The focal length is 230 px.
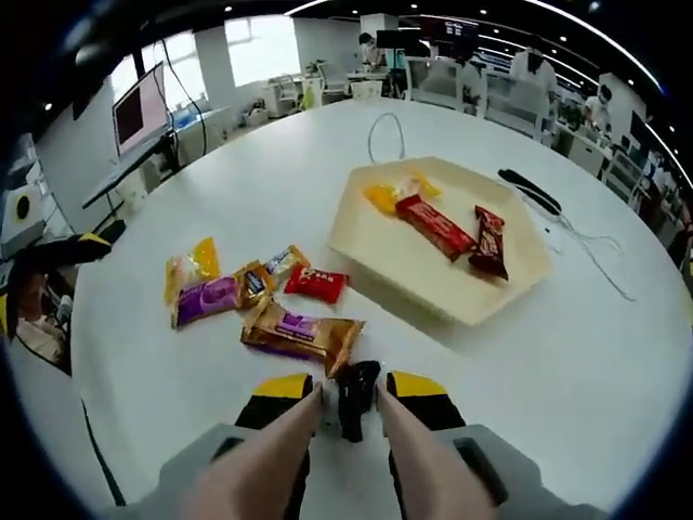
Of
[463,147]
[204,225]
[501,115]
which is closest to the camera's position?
[204,225]

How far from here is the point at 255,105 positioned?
358.0 centimetres

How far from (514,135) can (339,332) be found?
74.8 cm

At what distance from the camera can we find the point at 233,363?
0.14 m

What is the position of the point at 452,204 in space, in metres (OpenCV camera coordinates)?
(0.114, -0.071, 0.231)

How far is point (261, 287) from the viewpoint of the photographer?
17.3 cm

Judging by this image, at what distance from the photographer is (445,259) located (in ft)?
0.60

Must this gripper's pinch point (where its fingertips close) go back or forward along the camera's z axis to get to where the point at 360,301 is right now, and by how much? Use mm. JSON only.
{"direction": "forward", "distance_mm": 42}

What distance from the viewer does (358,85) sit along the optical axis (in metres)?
0.62

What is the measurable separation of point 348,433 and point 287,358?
0.216 ft

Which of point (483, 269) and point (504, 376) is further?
point (483, 269)

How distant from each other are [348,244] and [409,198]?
0.271ft

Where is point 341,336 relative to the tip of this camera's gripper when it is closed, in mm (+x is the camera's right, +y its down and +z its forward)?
(-16, -14, 6)

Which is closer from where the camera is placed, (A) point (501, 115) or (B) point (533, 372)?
(B) point (533, 372)

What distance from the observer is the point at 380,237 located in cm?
20.4

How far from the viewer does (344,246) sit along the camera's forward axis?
0.619 ft

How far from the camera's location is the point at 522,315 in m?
0.15

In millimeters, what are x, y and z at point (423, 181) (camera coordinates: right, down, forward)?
(82, -96, 232)

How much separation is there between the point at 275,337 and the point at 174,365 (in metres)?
0.11

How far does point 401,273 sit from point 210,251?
0.18 m

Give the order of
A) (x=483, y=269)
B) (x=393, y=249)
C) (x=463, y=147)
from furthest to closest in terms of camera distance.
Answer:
(x=463, y=147) → (x=393, y=249) → (x=483, y=269)

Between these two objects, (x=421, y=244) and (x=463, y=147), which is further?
(x=463, y=147)

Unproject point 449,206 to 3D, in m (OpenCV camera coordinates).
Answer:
(0.110, -0.068, 0.229)

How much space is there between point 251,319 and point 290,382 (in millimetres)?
71

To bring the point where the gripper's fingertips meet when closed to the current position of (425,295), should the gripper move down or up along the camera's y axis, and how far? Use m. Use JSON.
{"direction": "up", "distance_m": 0.035}

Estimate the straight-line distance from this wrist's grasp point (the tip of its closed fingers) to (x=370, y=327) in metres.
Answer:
0.03

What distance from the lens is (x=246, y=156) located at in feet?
1.28
